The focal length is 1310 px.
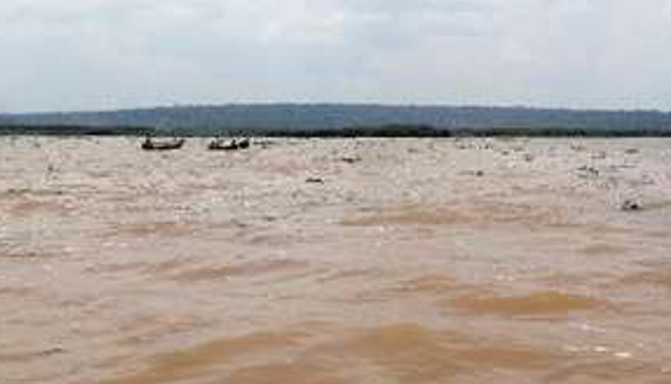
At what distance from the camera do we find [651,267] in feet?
45.7

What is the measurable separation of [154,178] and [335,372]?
2788 cm

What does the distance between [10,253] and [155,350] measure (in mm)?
7002

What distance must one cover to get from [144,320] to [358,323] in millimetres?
1795

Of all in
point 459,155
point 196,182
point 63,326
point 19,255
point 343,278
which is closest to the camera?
point 63,326

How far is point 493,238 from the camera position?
17303 mm

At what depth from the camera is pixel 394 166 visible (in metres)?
46.1

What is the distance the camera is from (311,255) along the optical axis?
1521 centimetres

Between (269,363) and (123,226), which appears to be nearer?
(269,363)

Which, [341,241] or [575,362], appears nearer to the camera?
[575,362]

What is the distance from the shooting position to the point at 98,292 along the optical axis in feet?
40.8

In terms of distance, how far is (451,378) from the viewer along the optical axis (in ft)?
27.8

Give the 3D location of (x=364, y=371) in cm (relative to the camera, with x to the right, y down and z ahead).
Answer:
(19, 119, 868)

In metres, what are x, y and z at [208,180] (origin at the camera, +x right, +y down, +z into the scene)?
(-3.37, -0.29, 34.70)

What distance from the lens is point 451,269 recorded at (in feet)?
44.9

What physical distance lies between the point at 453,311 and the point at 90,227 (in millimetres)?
9718

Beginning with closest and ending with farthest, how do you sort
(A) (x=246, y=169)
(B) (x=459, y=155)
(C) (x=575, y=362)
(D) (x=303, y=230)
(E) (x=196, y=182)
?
1. (C) (x=575, y=362)
2. (D) (x=303, y=230)
3. (E) (x=196, y=182)
4. (A) (x=246, y=169)
5. (B) (x=459, y=155)

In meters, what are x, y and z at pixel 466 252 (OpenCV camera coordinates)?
(1.54, 0.71, 15.48)

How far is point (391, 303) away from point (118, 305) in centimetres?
241

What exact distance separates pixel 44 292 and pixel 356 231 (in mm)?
6716

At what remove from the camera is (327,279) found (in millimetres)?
13170

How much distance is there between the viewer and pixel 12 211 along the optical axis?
22.9 metres

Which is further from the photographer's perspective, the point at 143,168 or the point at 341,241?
the point at 143,168
